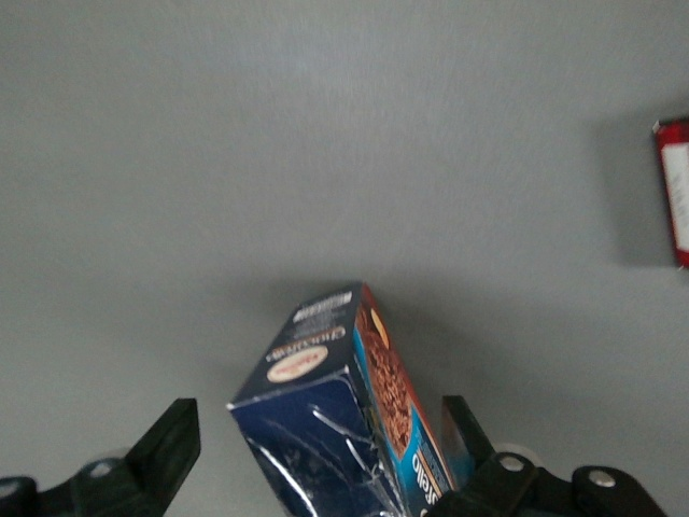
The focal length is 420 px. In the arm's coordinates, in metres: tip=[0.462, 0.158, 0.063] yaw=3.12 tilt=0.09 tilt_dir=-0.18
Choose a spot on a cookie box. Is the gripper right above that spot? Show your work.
Cookie box: pixel (335, 415)
Spot straight below the gripper: (316, 397)
Offset right in the image ~ 0.013 m
Offset up in the image ~ 0.013 m, after correcting for the viewing angle (in raw pixels, the point is below the landing spot)
Image right, in the arm's axes = (cos(yaw), sin(yaw)) = (cos(3.12), sin(3.12)) = (-1.000, 0.022)
Image up, in the arm's axes = (-sin(yaw), cos(yaw)) = (-0.022, -1.000)
Move = offset right * image right + offset up * image up = 0.013 * (-1.000, 0.022) + 0.013 * (-0.022, -1.000) = (-0.013, -0.013) m
Goal = tip + move = (0.462, 0.158) + (-0.013, -0.013) = (0.449, 0.145) m
Length of the move = sqrt((-0.013)**2 + (-0.013)**2) = 0.018 m
Lined up (within 0.02 m)? 0.018 < 0.02, so yes
